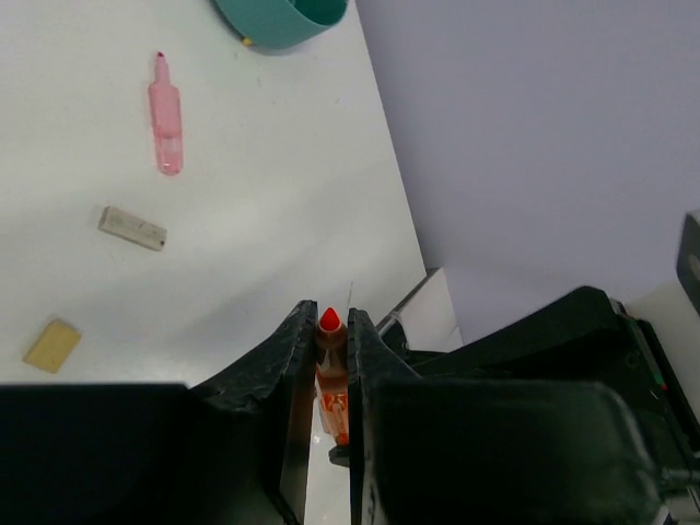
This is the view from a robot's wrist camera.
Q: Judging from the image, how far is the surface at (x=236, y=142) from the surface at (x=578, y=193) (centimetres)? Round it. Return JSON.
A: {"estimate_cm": 51}
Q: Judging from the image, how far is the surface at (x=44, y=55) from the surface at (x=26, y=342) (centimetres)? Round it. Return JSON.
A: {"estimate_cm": 22}
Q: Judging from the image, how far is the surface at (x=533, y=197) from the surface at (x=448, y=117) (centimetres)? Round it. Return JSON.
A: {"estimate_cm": 19}
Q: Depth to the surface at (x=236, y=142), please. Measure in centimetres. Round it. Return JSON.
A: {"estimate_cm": 47}
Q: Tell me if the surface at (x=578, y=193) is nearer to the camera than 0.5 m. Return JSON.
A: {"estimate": false}
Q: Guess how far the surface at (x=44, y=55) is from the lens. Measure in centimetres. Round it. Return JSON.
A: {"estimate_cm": 33}
